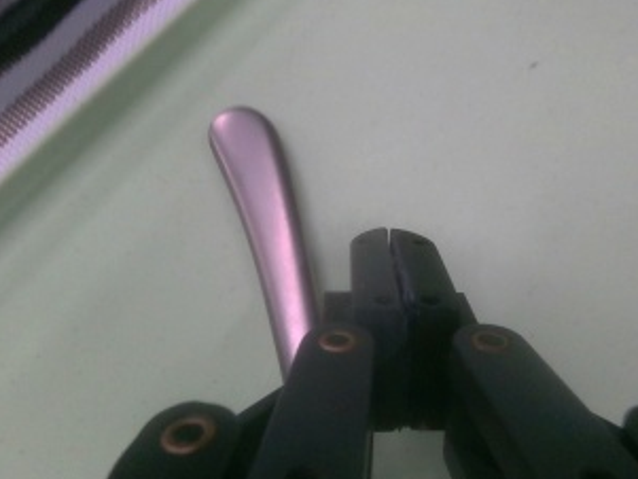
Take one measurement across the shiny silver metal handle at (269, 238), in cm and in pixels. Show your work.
True size ≈ 1.3 cm
Endpoints: (251, 245), (299, 229)
Apparent size = √((299 - 251)² + (245 - 229)²) = 51 px
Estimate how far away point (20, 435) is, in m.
0.11
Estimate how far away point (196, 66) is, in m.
0.14
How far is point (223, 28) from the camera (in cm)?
14.5
